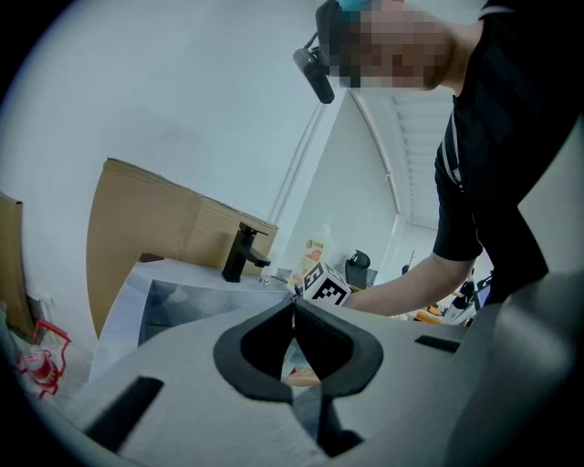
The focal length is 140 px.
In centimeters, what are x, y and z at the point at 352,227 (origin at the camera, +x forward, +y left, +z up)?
(164.7, -76.7, 5.9)

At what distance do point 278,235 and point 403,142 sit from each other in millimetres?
2982

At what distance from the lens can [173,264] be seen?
29.9cm

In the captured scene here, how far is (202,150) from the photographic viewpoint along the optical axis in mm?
344

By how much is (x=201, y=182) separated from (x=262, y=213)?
0.248 m

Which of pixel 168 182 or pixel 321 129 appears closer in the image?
pixel 168 182

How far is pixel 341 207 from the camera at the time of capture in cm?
138.7

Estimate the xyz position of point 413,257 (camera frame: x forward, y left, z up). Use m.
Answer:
(3.355, -3.732, -0.782)

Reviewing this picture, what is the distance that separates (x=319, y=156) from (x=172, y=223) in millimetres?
681

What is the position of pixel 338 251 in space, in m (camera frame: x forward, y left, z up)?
(1.527, -0.543, -0.221)

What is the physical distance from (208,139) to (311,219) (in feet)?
2.967

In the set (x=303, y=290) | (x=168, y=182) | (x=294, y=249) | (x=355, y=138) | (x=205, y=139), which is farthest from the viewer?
(x=355, y=138)

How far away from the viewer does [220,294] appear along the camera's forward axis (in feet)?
1.025

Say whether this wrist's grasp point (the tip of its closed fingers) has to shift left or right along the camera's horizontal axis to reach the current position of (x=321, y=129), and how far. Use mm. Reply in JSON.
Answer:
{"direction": "right", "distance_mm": 146}

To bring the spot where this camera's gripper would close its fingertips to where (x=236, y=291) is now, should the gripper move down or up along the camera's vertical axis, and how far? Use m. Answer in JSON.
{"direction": "down", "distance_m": 0.108}

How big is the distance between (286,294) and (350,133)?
1.713 m

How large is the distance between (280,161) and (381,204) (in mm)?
2562

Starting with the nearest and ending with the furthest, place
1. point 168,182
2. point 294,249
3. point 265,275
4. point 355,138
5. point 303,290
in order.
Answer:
point 303,290 < point 168,182 < point 265,275 < point 294,249 < point 355,138

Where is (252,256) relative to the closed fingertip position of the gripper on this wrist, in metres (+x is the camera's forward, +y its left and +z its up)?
(0.196, 0.099, -0.003)

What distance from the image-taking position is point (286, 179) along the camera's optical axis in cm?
56.7

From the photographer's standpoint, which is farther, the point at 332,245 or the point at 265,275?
the point at 265,275

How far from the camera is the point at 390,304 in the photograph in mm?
212

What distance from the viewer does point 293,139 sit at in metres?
0.545

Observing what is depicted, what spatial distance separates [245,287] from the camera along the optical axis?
37.3 centimetres

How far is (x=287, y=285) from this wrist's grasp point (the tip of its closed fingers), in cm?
39.8

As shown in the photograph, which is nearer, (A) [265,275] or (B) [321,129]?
(A) [265,275]

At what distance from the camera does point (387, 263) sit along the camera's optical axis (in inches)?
137.89
